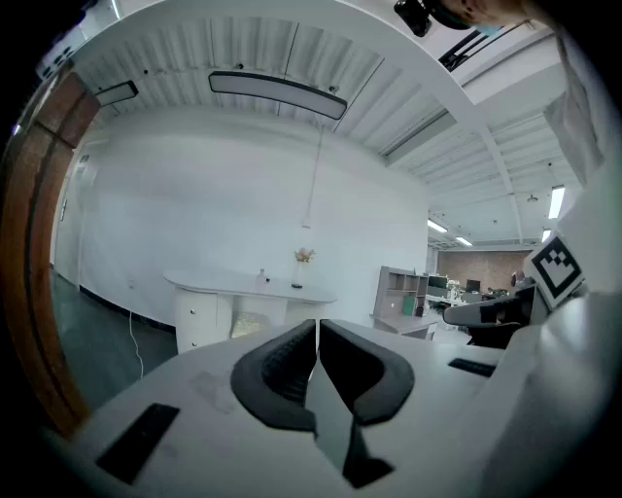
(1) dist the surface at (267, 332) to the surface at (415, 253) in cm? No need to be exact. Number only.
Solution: 228
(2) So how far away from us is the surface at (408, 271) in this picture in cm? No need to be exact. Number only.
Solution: 164
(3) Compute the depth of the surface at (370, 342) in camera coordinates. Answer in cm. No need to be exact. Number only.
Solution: 7
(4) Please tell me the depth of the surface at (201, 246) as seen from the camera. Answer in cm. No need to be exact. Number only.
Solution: 112
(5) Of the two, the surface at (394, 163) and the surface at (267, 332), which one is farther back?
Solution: surface at (394, 163)
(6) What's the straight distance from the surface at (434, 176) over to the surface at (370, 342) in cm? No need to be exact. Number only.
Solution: 282
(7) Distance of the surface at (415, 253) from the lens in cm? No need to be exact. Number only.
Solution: 183
